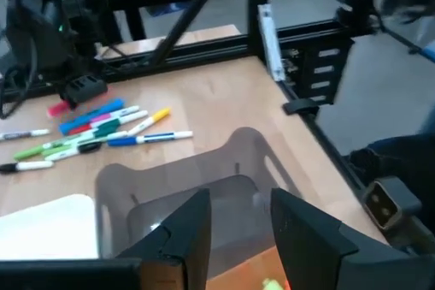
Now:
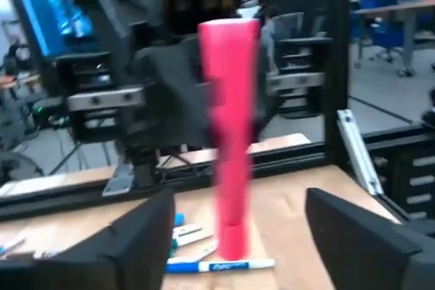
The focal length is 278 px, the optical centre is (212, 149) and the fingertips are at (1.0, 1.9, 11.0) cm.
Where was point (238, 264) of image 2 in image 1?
[166, 136]
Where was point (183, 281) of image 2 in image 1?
[124, 147]
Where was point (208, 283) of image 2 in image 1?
[144, 148]
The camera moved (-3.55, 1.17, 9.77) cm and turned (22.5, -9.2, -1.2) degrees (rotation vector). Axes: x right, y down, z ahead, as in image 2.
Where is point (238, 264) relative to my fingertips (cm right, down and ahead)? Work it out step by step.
Match in image 1: (166, 136)
Lens distortion: small
Corrected for the turn = (166, 136) rotated by (-22.5, 9.2, 1.2) degrees = (209, 248)
Shift in x = 209 - 238 = -29 px
Pixels from centre = 209 - 212 = -3 px
Depth = (focal length * move right - pixels from centre * move ahead) / shift = (278 * (-3.55) - (-3) * 9.77) / (-29) = (-986.9 - (-29.31)) / (-29) = -957.59 / (-29) = 33.0 cm
Right of the camera = (x - centre x) * depth / focal length = (238 - 212) * 33.0 / 278 = 3.1 cm
Down from the camera = (y - centre y) * depth / focal length = (264 - 149) * 33.0 / 278 = 13.7 cm
From the fingertips = (right, down, depth) - fingertips = (3.1, 13.7, 33.0) - (1.0, 1.9, 11.0) = (2.1, 11.8, 22.0) cm
Between the fingers? no
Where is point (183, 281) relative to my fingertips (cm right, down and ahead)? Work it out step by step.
Match in image 1: (124, 147)
Lens distortion: small, but there's too little parallax to triangulate reliably
Depth by eye: about 33.0 cm
Right of the camera = (x - centre x) * depth / focal length = (183 - 212) * 33.0 / 278 = -3.4 cm
Down from the camera = (y - centre y) * depth / focal length = (281 - 149) * 33.0 / 278 = 15.7 cm
From the fingertips = (right, down, depth) - fingertips = (-3.4, 15.7, 33.0) - (1.0, 1.9, 11.0) = (-4.4, 13.8, 22.0) cm
Between the fingers? no
